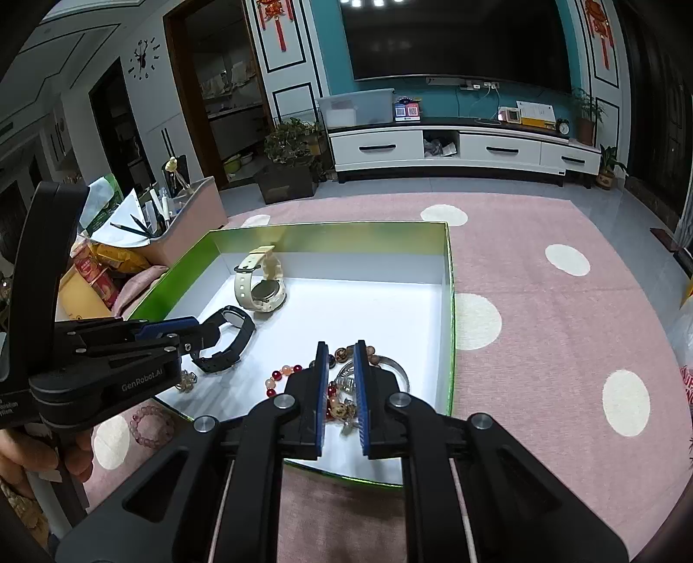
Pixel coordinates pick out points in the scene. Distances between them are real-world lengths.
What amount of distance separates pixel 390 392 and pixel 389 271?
0.623 feet

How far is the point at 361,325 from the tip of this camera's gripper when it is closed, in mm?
115

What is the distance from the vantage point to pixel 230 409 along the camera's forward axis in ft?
0.633

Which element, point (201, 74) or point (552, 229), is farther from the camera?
point (201, 74)

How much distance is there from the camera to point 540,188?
136.4 cm

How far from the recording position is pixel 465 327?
219mm

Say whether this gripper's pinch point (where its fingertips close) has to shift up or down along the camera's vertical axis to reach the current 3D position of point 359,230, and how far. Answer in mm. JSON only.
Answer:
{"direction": "up", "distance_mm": 85}

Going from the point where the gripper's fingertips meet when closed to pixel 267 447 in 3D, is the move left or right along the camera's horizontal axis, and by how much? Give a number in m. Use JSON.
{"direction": "left", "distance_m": 0.021}

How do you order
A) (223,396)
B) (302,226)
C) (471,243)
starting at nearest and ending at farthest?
(223,396), (302,226), (471,243)

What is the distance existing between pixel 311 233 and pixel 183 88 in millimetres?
2672

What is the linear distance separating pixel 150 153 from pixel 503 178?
3.380 m

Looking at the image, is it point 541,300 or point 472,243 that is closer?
point 541,300

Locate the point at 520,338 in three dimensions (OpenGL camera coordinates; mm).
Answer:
(157, -51, -194)

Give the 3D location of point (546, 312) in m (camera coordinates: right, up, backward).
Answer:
(0.201, -0.031, -0.206)

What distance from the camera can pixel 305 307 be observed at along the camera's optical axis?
273 millimetres

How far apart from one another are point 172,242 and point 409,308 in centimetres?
39.3

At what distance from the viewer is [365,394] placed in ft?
0.280

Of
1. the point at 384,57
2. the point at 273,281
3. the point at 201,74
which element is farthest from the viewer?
the point at 201,74

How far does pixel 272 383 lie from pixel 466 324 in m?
0.177

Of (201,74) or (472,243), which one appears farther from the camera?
(201,74)

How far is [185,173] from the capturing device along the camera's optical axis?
0.452m

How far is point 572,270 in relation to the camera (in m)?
0.236

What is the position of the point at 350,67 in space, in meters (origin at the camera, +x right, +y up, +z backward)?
(0.055, 1.524, -1.452)

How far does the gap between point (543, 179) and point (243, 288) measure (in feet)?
6.685

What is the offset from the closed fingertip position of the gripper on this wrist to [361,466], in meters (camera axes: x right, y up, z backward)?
(0.011, -0.086, -0.017)

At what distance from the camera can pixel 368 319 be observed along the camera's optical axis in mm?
247

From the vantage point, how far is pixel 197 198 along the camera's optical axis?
1.390ft
